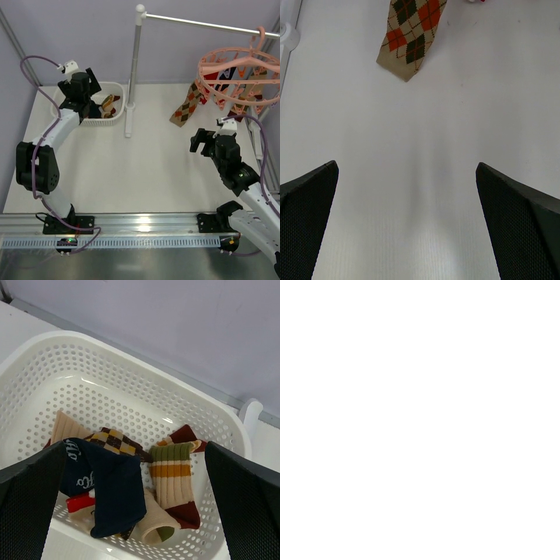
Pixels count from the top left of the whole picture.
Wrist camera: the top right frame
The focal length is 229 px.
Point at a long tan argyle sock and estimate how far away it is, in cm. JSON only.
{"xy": [412, 32], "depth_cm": 33.6}
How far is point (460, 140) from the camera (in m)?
0.327
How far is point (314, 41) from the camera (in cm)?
44.4
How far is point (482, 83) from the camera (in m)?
0.347
